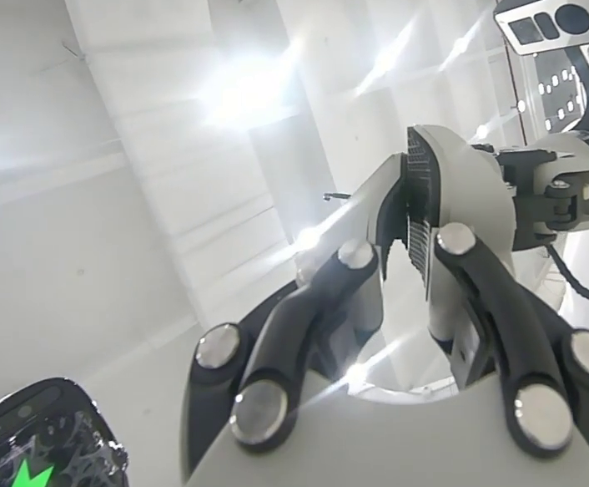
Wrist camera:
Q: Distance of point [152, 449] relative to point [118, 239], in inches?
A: Best guess: 105.2 in.
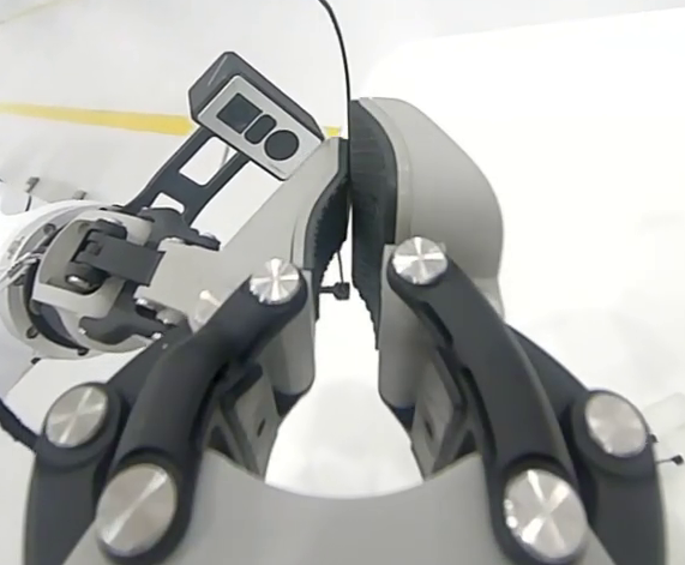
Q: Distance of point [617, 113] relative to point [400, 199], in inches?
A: Best guess: 15.1 in.
